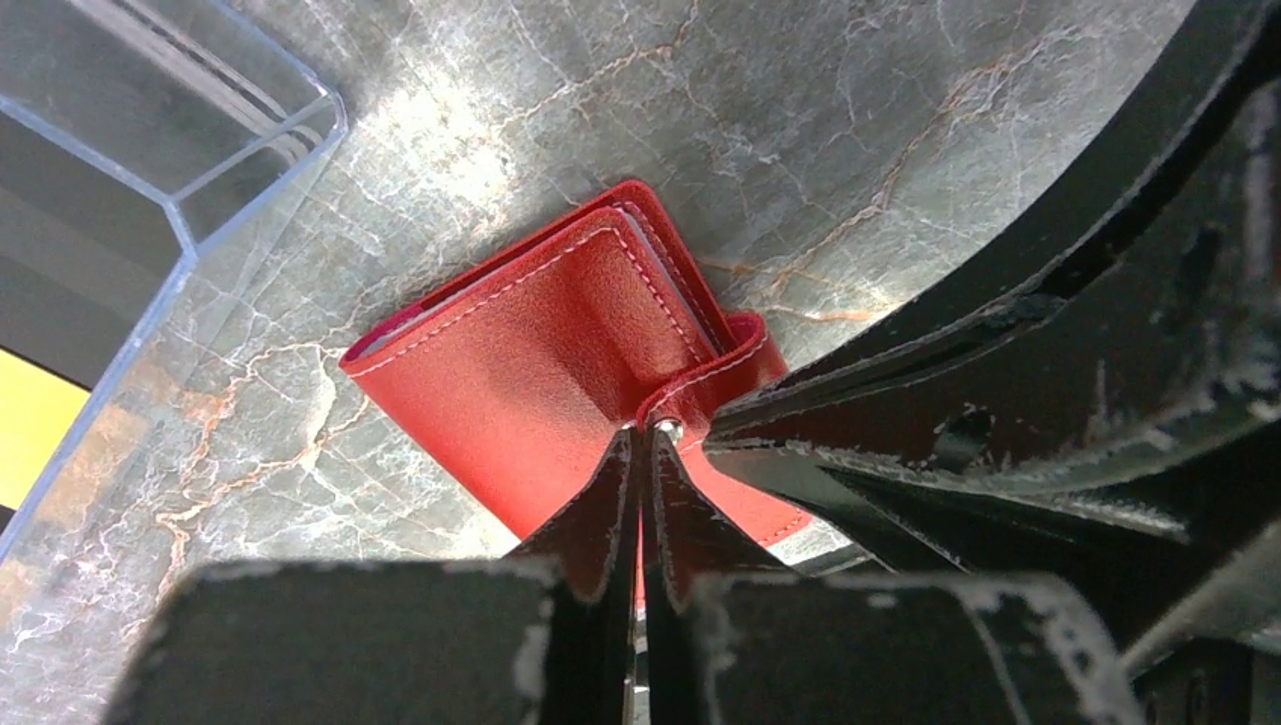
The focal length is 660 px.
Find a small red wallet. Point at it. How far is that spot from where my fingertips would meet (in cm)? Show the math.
Where the fingertips would meet: pixel (642, 446), depth: about 14.9 cm
Small red wallet: pixel (576, 340), depth: about 14.2 cm
Ahead = object depth - fingertip depth = 14.2 - 14.9 = -0.7 cm
Right of the fingertips: about -1.4 cm
Down from the fingertips: about -2.4 cm
Distance = sqrt(ahead^2 + right^2 + down^2) = sqrt((-0.7)^2 + (-1.4)^2 + (-2.4)^2) = 2.9 cm
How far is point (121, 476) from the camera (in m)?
0.171
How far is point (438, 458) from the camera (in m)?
0.154
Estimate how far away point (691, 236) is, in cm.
14.6
